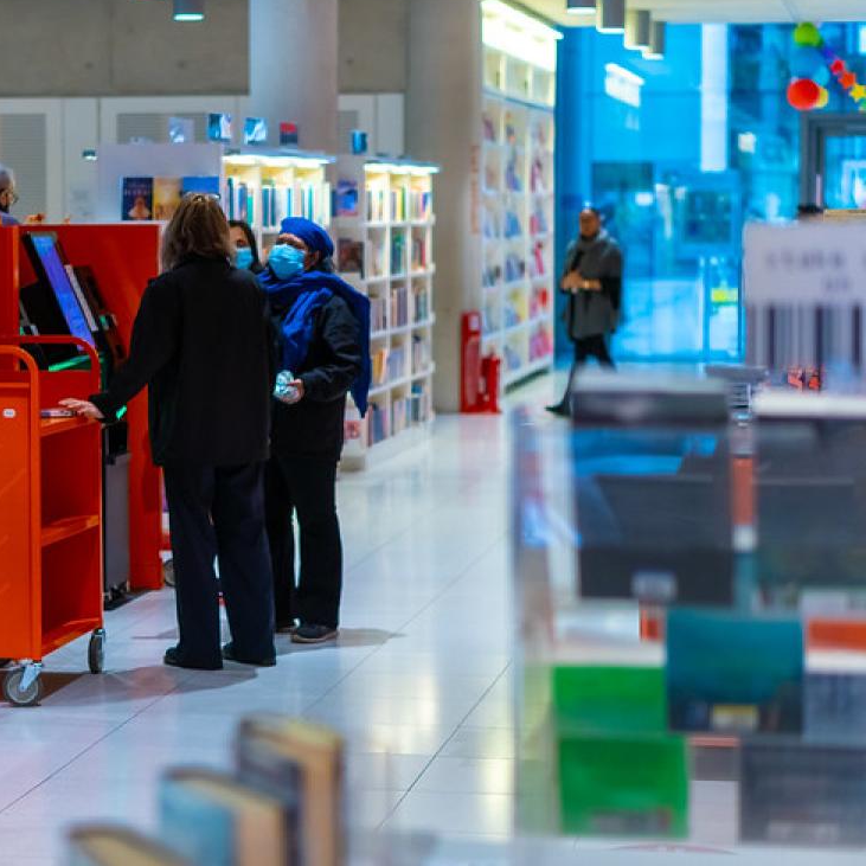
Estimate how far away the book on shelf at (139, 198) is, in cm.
1100.8
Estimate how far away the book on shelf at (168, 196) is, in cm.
1100.8
